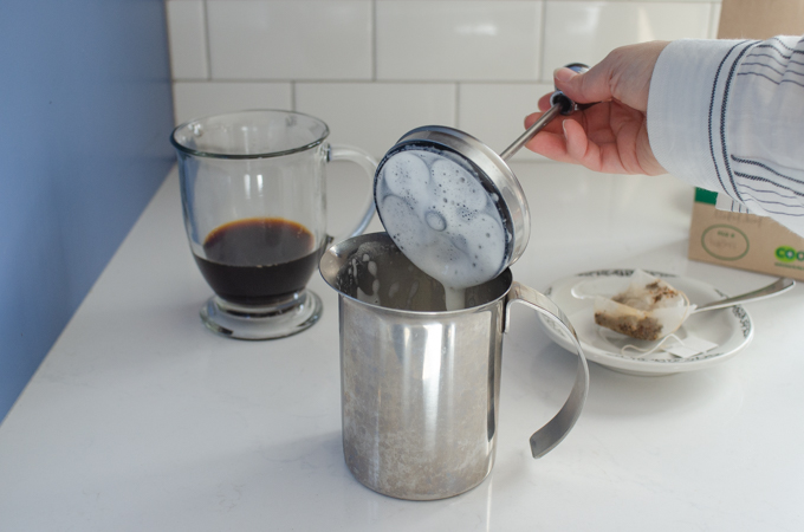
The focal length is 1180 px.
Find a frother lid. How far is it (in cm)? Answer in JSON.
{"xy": [453, 202], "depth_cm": 64.1}
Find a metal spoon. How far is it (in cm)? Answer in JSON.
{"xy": [751, 296], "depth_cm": 83.6}
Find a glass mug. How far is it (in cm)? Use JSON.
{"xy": [260, 216], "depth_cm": 81.3}
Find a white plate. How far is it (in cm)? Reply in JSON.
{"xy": [655, 362], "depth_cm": 74.4}
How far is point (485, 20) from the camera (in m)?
1.101
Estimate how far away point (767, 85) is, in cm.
67.1
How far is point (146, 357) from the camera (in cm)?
79.1
